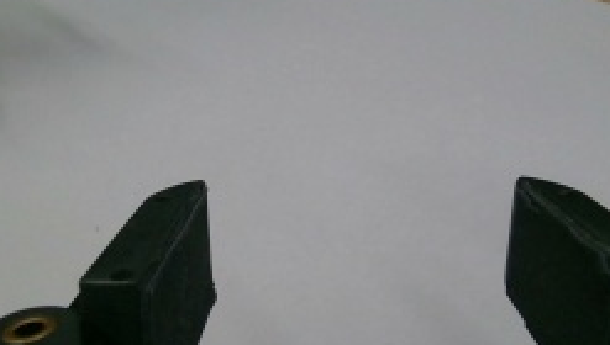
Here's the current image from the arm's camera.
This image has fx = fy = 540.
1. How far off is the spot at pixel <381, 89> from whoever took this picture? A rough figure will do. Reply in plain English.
Looks like 32 centimeters.
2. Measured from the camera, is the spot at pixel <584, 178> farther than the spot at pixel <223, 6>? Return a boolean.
False
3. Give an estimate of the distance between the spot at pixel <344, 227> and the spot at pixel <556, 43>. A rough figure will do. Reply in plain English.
roughly 24 centimeters
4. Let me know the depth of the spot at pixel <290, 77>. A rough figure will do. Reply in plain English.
33 centimeters from the camera.
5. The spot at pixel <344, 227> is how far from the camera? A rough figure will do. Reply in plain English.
It's about 22 centimeters away.
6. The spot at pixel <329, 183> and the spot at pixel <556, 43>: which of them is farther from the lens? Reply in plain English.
The spot at pixel <556, 43> is the more distant one.
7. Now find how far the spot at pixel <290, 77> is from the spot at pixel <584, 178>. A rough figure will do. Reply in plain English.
About 17 centimeters.
